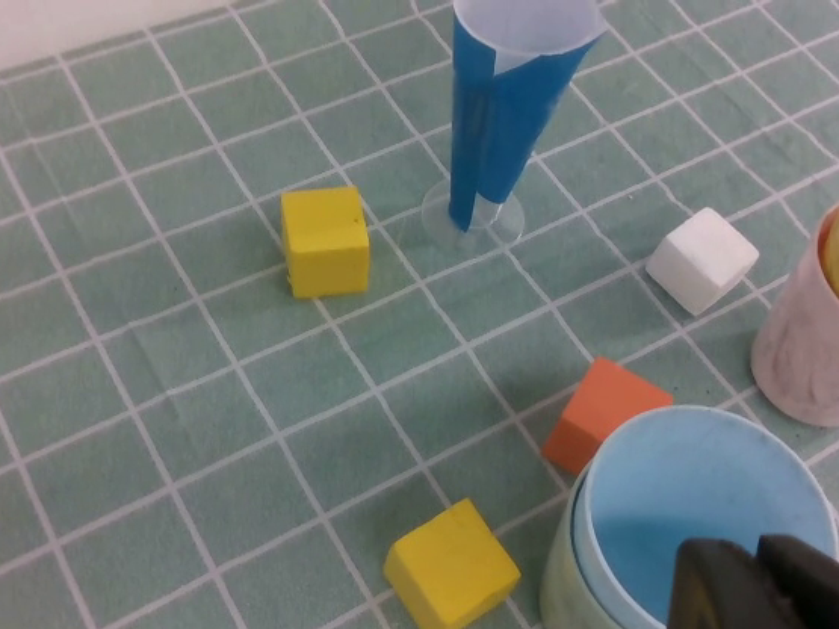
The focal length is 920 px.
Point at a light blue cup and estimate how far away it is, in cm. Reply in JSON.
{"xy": [697, 508], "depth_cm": 31.8}
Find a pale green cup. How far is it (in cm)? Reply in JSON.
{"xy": [576, 605], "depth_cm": 31.7}
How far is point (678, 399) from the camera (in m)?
0.444
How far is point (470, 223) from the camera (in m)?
0.478
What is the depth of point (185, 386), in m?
0.426
